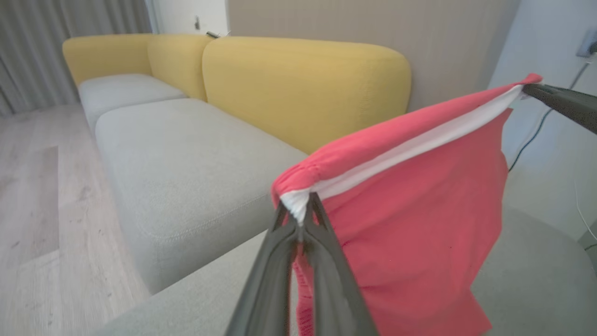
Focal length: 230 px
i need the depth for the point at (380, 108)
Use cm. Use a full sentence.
The camera is separated from the point at (380, 108) by 71.2 cm.
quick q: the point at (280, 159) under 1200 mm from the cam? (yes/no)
yes
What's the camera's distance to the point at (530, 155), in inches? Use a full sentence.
The distance between the lens and the point at (530, 155) is 32.5 in.
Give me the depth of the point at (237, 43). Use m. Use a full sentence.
From the lens, the point at (237, 43) is about 1.103 m away.
